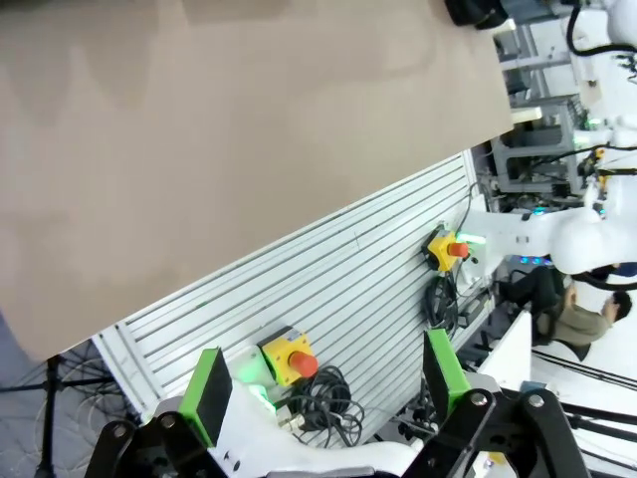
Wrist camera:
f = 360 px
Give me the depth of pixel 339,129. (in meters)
Somewhere near 0.531 m.

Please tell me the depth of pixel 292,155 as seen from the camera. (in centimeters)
It's 48.4 cm away.

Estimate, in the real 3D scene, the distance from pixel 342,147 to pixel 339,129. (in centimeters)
Around 2.8 cm, point to point.

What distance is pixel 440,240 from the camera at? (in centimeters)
Estimated at 86.7 cm.

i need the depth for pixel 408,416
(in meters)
0.903 m.

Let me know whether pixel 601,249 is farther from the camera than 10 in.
Yep.

